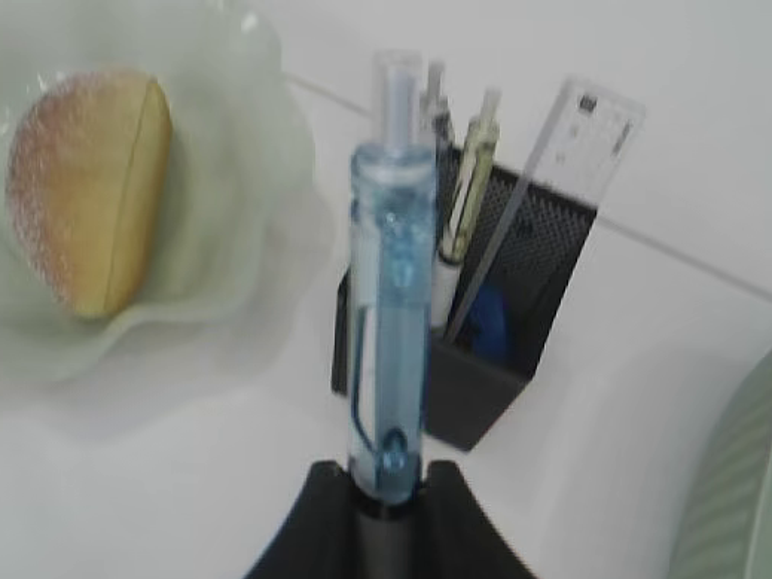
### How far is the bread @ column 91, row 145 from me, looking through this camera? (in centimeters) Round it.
31 centimeters.

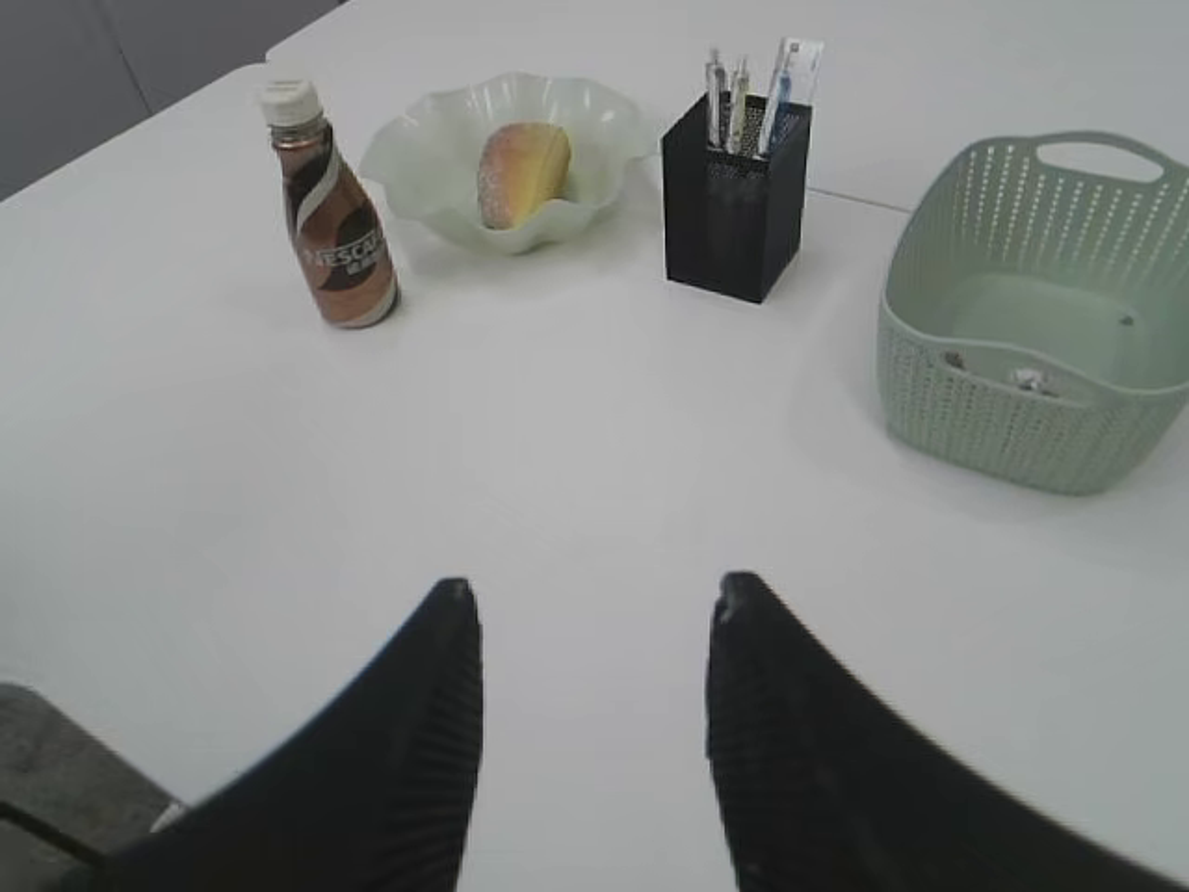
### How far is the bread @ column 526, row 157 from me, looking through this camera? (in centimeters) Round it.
66 centimeters.

